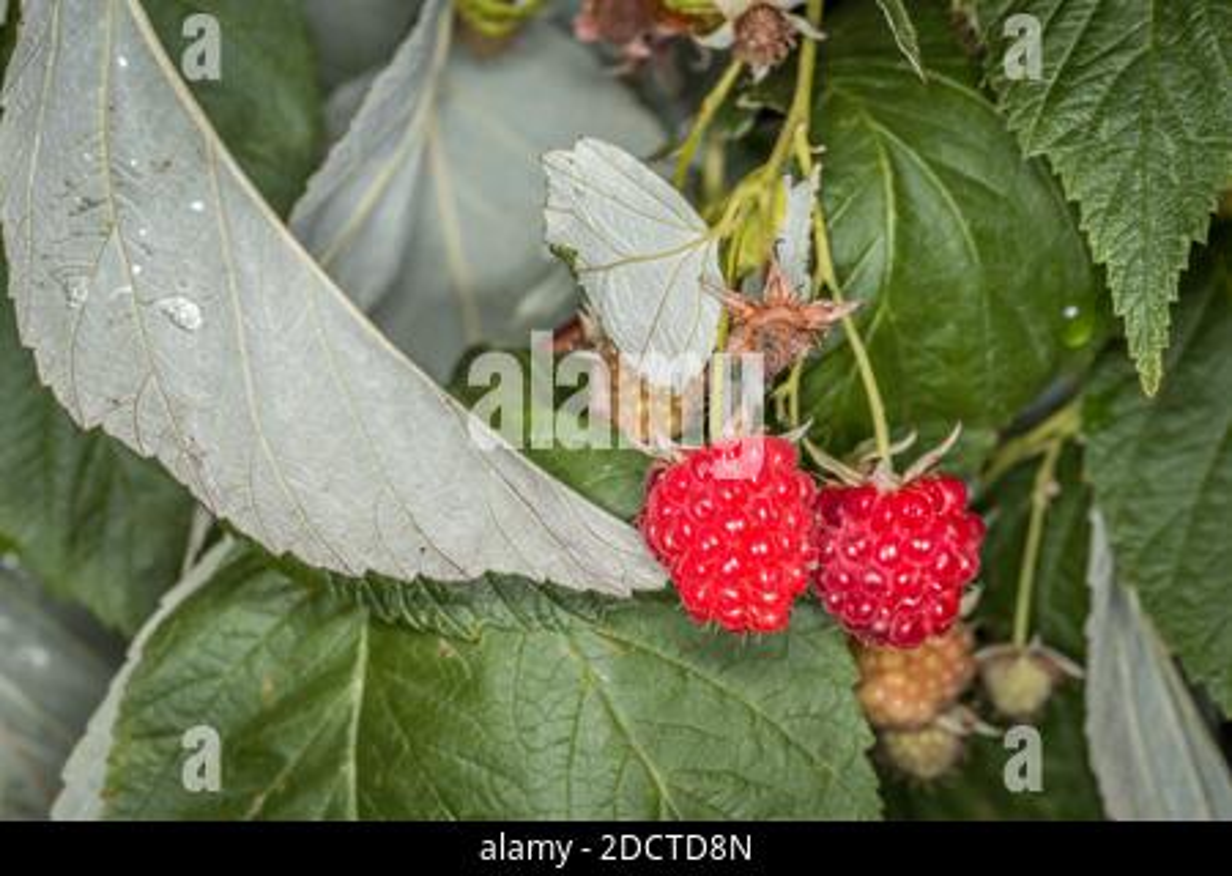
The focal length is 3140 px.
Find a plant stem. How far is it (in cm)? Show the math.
Pixel: (1036, 540)
Endpoints: (1017, 647), (1052, 439)
Size in the image = sqrt((1052 - 1017)^2 + (647 - 439)^2) = 211 px
Actual size: about 2.7 cm
Distance from the camera = focal length * actual size / size in the image = 3140 * 2.7 / 211 = 40.2 cm
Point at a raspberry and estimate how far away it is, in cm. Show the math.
Pixel: (735, 532)
Endpoints: (721, 442), (751, 630)
Size in the image = sqrt((751 - 721)^2 + (630 - 442)^2) = 190 px
Actual size: about 2.0 cm
Distance from the camera = focal length * actual size / size in the image = 3140 * 2.0 / 190 = 33.1 cm
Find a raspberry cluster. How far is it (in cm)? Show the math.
Pixel: (809, 537)
Endpoints: (642, 516), (976, 573)
Size in the image = sqrt((976 - 642)^2 + (573 - 516)^2) = 339 px
Actual size: about 3.6 cm
Distance from the camera = focal length * actual size / size in the image = 3140 * 3.6 / 339 = 33.3 cm
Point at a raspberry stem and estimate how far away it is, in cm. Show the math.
Pixel: (830, 264)
Endpoints: (809, 1), (885, 461)
Size in the image = sqrt((885 - 809)^2 + (461 - 1)^2) = 466 px
Actual size: about 5.1 cm
Distance from the camera = focal length * actual size / size in the image = 3140 * 5.1 / 466 = 34.4 cm
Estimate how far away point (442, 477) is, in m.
0.330
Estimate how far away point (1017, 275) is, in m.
0.364
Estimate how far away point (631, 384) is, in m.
0.343
